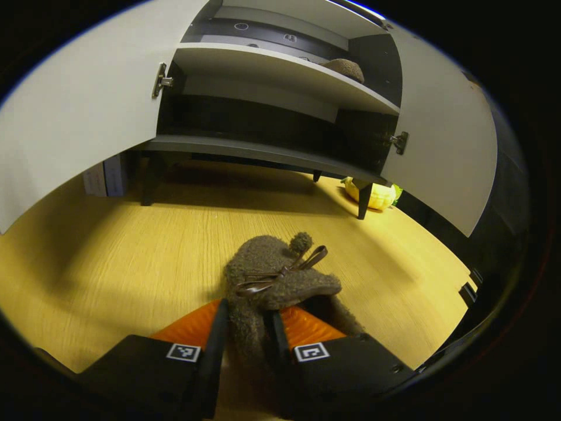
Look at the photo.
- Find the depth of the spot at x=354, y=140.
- Around 46.3 cm.
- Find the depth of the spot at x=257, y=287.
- Around 12.5 cm.
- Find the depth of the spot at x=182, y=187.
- Around 33.9 cm.
